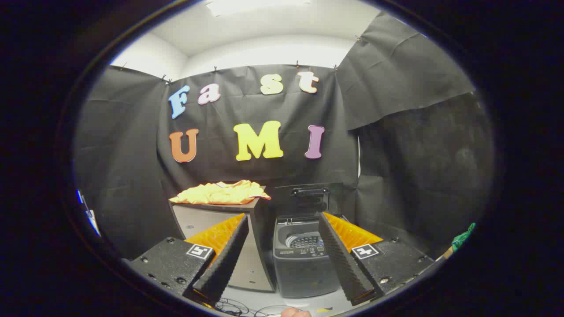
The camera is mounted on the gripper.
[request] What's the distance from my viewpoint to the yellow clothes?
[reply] ~50.1 centimeters
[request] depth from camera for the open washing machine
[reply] ~40.8 centimeters
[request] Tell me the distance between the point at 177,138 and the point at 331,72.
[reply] ~161.6 centimeters
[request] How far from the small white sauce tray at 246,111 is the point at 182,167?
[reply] Not in the image
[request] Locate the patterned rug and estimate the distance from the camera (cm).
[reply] No patterned rug in this image
